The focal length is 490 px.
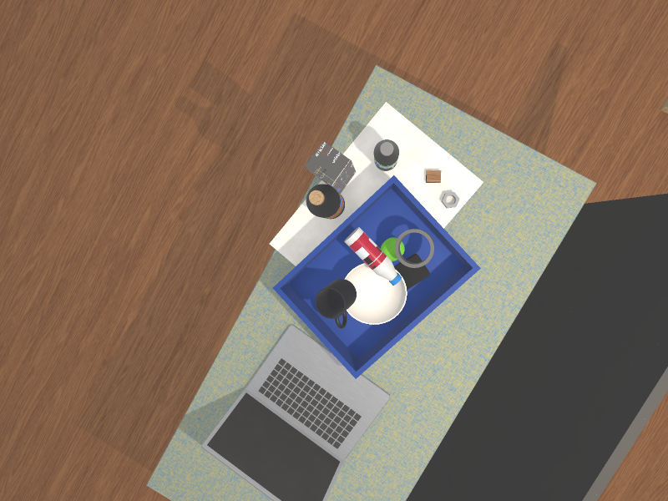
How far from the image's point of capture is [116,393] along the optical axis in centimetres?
230.8

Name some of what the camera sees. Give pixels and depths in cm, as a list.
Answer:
- bottle [372, 255]: 116.0 cm
- box [331, 166]: 107.9 cm

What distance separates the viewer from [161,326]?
2.27 meters

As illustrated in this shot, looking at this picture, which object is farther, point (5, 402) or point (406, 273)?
point (5, 402)

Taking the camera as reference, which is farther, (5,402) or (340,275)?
(5,402)

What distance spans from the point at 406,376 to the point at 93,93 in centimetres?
191.7

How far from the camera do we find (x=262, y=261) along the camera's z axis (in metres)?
2.22

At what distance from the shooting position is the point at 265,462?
121.4cm

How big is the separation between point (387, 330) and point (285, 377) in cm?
30.1

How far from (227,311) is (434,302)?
4.271 feet

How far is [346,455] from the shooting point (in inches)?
51.86

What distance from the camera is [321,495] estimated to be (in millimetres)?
1222

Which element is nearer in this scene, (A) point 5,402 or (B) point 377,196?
(B) point 377,196

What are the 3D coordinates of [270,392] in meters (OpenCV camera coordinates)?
(-0.172, 0.384, 1.328)

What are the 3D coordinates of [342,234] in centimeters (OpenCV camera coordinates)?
(2.3, -4.3, 130.0)

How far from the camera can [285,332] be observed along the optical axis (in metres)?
1.32

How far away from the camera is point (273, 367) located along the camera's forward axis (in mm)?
1325

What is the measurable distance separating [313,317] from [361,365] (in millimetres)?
170
